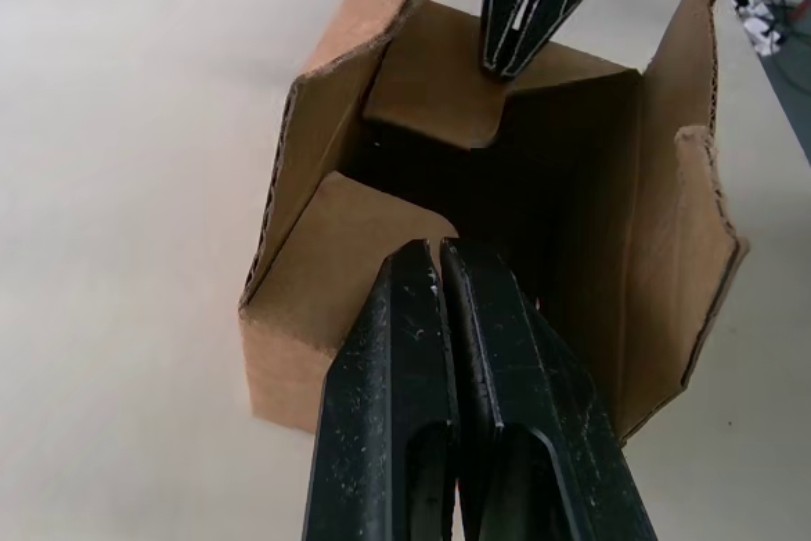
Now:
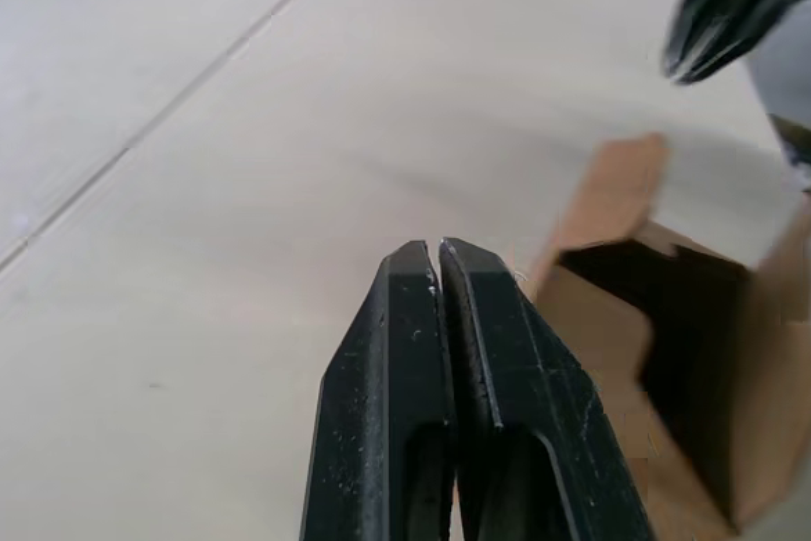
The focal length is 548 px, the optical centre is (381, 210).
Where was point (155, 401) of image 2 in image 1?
out of view
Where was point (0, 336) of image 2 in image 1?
out of view
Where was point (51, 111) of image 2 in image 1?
out of view
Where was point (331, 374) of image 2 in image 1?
on the gripper
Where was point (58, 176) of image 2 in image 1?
out of view
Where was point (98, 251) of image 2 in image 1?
out of view
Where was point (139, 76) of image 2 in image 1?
out of view
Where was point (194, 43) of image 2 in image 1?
out of view
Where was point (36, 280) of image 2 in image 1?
out of view
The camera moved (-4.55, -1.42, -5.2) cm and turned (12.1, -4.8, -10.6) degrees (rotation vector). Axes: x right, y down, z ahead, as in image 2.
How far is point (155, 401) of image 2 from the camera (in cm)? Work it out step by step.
In image 1: out of view, so can't triangulate
Depth: about 16.5 cm
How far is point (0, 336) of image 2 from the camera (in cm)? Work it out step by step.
In image 1: out of view, so can't triangulate
Depth: about 16.9 cm
